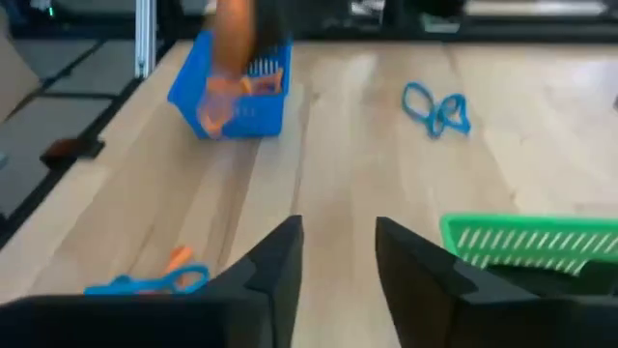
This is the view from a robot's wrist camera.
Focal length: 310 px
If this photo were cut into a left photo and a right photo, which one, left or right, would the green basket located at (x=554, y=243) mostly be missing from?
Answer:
left
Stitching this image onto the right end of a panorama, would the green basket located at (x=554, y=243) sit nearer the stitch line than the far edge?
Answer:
no
